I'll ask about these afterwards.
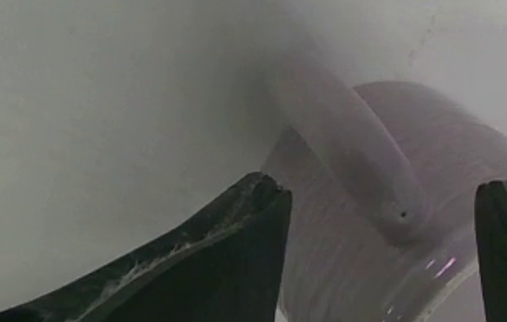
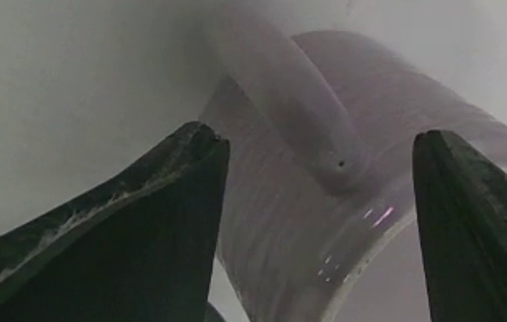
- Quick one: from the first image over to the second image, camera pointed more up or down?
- Down.
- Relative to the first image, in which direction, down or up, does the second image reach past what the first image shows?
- Down.
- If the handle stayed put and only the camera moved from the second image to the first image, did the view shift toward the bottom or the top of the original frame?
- The top.
